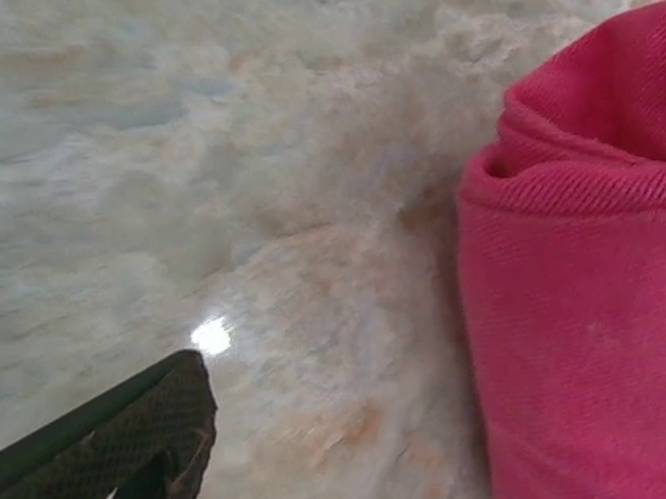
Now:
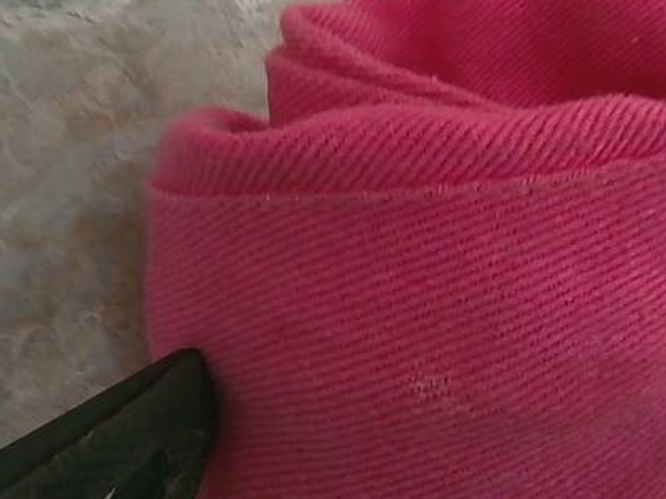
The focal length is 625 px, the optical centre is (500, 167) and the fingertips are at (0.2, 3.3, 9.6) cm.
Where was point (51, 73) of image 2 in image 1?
[475, 94]
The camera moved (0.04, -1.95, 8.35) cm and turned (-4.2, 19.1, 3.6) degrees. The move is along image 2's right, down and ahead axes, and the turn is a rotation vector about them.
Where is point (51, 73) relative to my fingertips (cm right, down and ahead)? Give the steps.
Match in image 1: (475, 94)
Lens distortion: small
Corrected for the turn = (475, 94) rotated by (4.2, -19.1, -3.6) degrees = (247, 48)
Disparity in x = 247 - 51 = 196 px
Pixels from centre = 247 - 500 = -253 px
Depth = (focal length * move right - pixels from centre * move ahead) / disparity = (625 * 0.04 - (-253) * 8.35) / 196 = (25 - (-2112.55)) / 196 = 2137.55 / 196 = 10.9 cm
Right of the camera = (x - centre x) * depth / focal length = (51 - 500) * 10.9 / 625 = -7.8 cm
Down from the camera = (y - centre y) * depth / focal length = (73 - 167) * 10.9 / 625 = -1.6 cm
Offset = (right, down, depth) - fingertips = (-7.8, -1.6, 10.9) - (0.2, 3.3, 9.6) = (-8.0, -4.9, 1.3) cm
Between the fingers? no
